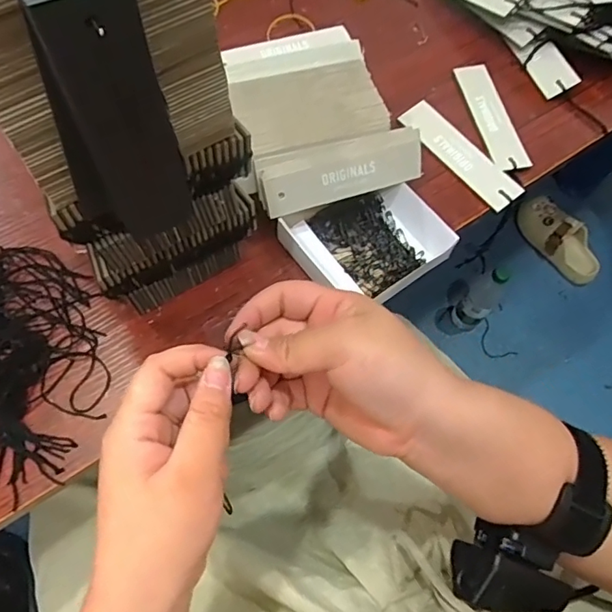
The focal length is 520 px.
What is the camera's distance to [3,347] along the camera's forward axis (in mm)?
367

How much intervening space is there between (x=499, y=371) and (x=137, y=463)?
1058 mm

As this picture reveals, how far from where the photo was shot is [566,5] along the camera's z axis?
0.496m

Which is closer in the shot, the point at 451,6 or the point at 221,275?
the point at 221,275

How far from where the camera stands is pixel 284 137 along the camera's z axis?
1.262 feet

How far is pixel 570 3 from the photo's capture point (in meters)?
0.494

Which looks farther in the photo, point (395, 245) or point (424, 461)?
point (395, 245)

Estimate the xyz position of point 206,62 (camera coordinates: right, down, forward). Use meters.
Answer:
(-0.045, -0.110, 0.236)

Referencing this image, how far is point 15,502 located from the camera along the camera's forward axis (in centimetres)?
33.0

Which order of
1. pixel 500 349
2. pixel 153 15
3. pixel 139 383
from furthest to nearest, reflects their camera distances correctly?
1. pixel 500 349
2. pixel 139 383
3. pixel 153 15

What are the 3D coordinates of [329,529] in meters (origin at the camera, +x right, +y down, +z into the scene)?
(0.021, 0.201, 0.466)

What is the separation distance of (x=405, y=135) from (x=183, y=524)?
1.027 feet

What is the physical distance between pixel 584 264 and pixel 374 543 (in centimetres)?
108.1

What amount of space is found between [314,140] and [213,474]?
25.3cm

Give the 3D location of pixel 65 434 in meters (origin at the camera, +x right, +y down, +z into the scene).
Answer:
(-0.162, 0.087, 0.350)

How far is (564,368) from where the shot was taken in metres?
1.175

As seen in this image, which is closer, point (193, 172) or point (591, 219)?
point (193, 172)

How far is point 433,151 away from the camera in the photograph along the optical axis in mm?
467

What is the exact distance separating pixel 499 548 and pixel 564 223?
114.1cm

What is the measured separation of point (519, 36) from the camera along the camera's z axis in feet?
1.713

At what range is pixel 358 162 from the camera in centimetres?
39.9

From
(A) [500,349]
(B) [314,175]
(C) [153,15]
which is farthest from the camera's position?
(A) [500,349]

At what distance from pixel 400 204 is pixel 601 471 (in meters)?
0.240
